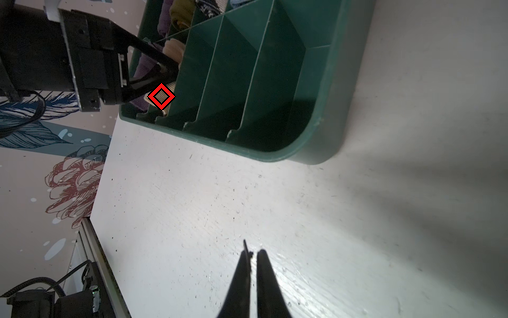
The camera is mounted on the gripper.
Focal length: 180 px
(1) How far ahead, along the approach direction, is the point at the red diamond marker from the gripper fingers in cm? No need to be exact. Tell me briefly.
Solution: About 16 centimeters.
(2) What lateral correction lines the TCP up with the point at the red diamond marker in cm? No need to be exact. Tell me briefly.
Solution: Probably 11 centimeters to the left.
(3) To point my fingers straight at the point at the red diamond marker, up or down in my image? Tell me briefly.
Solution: In the picture, up.
